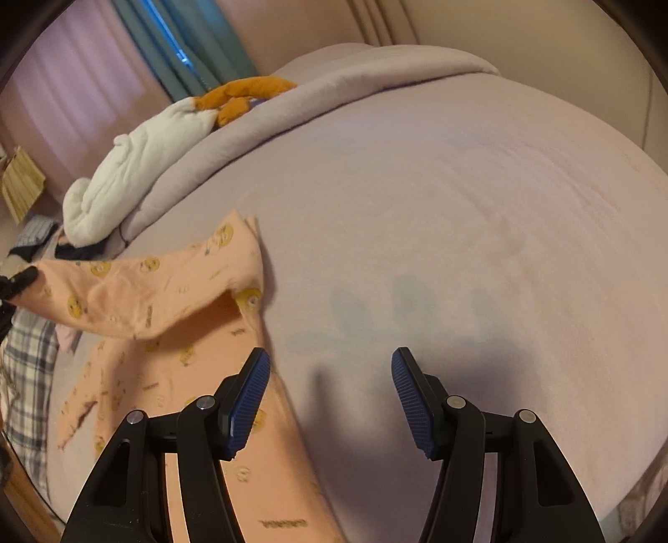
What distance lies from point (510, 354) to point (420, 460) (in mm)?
83

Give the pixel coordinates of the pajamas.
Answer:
(159, 289)

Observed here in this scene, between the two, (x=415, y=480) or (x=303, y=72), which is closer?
(x=415, y=480)

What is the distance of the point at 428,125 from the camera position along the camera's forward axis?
30.4cm

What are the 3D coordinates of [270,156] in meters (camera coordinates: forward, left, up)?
(0.431, 0.119, 0.245)

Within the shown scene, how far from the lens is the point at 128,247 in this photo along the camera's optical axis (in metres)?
0.553

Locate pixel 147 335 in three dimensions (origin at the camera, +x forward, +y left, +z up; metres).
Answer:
(0.210, 0.191, -0.049)

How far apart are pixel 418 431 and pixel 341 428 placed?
83mm

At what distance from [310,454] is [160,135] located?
2.436ft

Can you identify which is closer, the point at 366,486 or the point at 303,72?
the point at 366,486

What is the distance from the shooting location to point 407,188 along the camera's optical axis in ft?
0.790

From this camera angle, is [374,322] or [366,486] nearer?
[366,486]

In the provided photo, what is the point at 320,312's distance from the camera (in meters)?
0.199

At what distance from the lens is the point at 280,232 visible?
27.8cm

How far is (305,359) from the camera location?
18.0 cm

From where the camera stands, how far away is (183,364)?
0.222m

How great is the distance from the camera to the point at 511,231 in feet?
0.558

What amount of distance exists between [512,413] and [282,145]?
525 millimetres
